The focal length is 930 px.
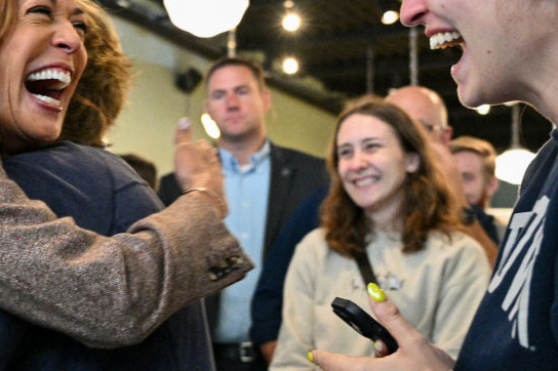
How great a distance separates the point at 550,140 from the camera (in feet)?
3.87

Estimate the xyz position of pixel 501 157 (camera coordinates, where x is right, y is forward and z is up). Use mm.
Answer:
(2438, 10487, 315)

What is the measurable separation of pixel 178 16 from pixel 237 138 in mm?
1710

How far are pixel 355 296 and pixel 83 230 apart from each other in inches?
62.3

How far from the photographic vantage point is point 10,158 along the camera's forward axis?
128 centimetres

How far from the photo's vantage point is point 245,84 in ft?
12.6

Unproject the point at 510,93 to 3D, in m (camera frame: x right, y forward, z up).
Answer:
(0.26, 1.08, 0.10)

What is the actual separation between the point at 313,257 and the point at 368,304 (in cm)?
23

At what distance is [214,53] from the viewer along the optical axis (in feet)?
39.9

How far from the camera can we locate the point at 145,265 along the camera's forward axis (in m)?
1.13

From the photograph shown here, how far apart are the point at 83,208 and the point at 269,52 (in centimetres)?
1161

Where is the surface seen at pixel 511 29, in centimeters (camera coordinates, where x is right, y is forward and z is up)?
(25, 101, 17)

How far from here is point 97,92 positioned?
163 centimetres

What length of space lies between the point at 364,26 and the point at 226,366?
29.9 ft

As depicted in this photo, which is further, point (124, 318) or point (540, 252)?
point (124, 318)

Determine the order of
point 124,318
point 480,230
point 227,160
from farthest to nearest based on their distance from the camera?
1. point 227,160
2. point 480,230
3. point 124,318

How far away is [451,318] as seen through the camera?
251 centimetres

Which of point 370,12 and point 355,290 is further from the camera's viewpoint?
point 370,12

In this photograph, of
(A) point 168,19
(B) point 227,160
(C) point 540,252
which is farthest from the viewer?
(A) point 168,19

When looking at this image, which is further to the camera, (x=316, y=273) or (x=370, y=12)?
(x=370, y=12)

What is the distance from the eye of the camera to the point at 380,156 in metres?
2.80

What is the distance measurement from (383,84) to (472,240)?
12.3 m

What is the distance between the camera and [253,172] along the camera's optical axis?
12.1ft
